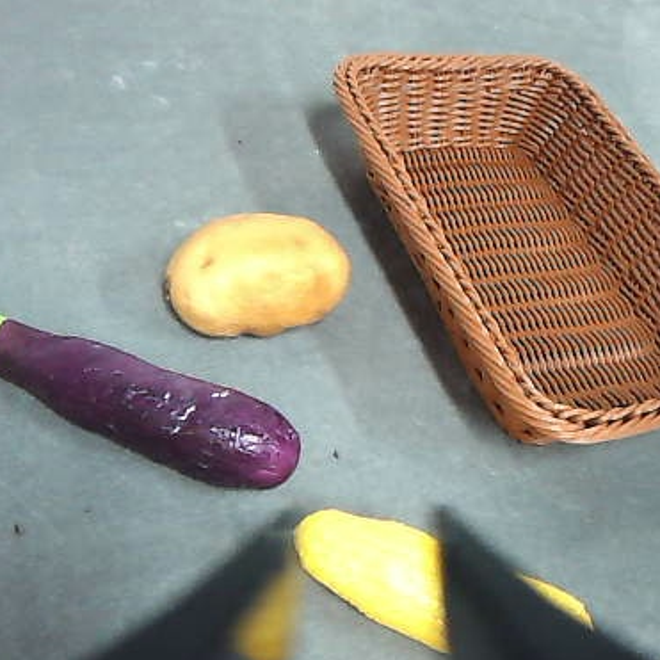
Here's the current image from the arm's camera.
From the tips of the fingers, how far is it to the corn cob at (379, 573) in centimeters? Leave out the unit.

20.3

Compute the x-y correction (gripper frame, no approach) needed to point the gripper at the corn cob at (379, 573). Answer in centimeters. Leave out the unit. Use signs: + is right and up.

(0.6, -12.1)

